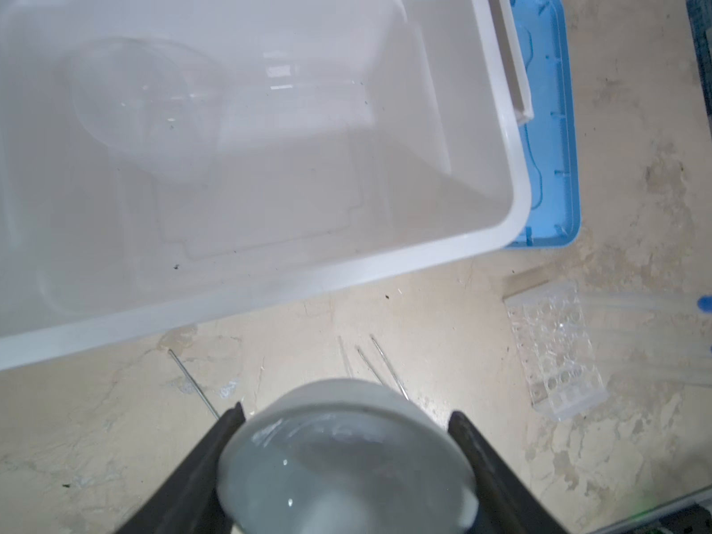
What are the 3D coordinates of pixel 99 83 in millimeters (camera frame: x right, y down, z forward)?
(-224, -150, 249)

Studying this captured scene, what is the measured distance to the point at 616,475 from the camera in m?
0.404

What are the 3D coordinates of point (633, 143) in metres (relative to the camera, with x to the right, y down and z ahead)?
(0.403, -0.168, 0.442)

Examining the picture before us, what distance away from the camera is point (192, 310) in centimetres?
14.3

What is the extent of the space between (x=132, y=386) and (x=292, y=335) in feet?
0.510

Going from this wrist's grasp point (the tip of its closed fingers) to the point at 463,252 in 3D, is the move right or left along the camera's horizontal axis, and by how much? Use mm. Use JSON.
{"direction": "right", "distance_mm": 66}

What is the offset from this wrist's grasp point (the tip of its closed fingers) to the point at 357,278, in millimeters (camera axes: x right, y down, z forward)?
(4, -43, 66)

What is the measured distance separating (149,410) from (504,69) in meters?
0.397

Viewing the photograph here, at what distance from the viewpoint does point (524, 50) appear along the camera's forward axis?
0.402 meters

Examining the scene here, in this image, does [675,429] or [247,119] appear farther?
[675,429]

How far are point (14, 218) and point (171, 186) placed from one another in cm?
13.5

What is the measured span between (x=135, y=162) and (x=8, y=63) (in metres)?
0.111

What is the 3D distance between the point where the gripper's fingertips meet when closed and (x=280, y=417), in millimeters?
37

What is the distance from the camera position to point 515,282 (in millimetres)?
385

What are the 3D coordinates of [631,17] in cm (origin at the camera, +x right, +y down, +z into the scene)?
(41.9, -35.4, 45.6)

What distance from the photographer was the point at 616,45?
0.446 meters

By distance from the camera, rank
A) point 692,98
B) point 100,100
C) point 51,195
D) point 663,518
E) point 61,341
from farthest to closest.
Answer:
point 692,98 → point 663,518 → point 100,100 → point 51,195 → point 61,341

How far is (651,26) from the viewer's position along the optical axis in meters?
0.464

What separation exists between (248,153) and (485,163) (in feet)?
0.775

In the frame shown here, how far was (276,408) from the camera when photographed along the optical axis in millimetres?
67

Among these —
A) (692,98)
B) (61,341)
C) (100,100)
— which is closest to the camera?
(61,341)

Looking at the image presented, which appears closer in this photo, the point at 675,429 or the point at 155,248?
the point at 155,248

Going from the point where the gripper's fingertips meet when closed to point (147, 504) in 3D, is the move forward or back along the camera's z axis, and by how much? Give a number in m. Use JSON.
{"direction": "back", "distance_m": 0.034}

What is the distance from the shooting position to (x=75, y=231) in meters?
0.220

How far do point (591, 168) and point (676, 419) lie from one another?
0.343 meters

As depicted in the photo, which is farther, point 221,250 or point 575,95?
point 575,95

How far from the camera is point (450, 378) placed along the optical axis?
0.358 metres
